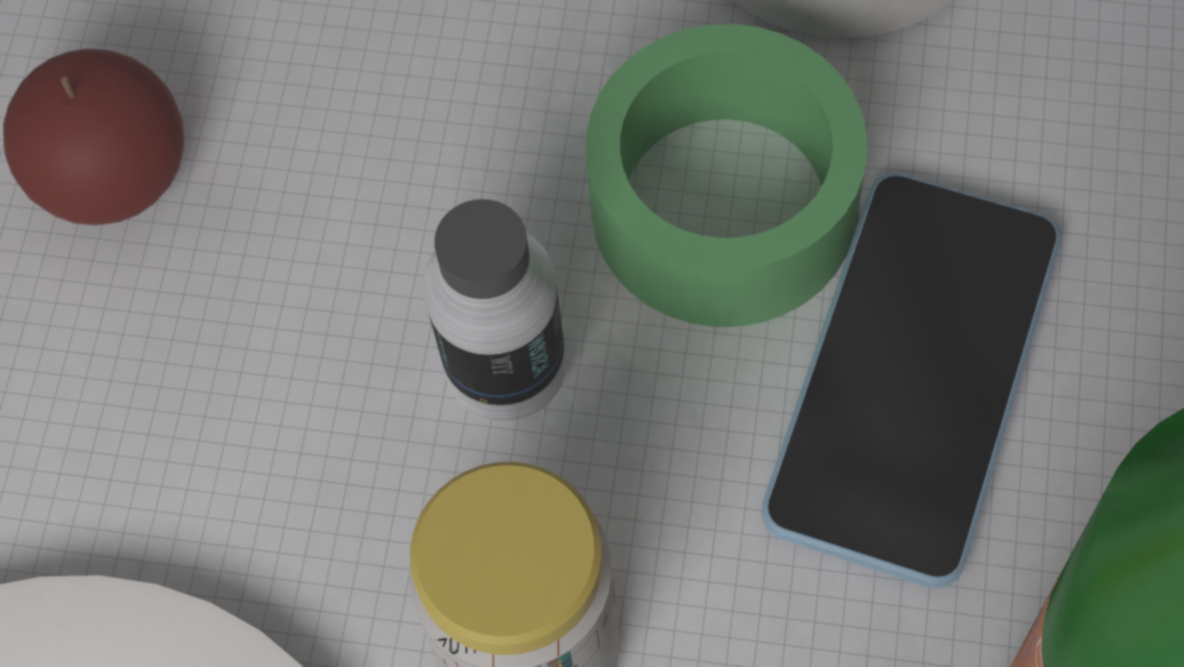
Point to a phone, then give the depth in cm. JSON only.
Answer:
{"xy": [912, 380], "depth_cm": 72.9}

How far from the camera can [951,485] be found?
712mm

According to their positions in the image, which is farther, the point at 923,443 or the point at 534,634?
the point at 923,443

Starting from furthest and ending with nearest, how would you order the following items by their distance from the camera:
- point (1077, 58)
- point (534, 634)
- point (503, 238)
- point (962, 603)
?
point (1077, 58)
point (962, 603)
point (503, 238)
point (534, 634)

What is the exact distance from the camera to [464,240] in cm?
65.7

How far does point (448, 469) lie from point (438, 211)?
0.345 ft

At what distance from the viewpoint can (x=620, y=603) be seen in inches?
27.89

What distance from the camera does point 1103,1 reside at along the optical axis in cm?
80.2

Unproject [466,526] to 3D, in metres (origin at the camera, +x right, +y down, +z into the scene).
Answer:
(-0.038, 0.058, 0.609)

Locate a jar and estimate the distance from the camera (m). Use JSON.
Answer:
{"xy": [513, 572], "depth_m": 0.602}

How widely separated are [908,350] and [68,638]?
12.28 inches

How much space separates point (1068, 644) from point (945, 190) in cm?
29.0

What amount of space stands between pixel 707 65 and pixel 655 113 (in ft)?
0.092

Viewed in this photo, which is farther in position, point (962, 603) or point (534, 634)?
point (962, 603)

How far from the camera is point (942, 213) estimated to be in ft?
2.482

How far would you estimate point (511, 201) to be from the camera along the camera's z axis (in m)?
0.776

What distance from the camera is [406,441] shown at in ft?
2.418

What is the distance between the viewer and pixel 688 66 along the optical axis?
2.453ft

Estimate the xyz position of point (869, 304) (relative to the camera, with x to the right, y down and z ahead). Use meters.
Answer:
(0.101, -0.011, 0.742)
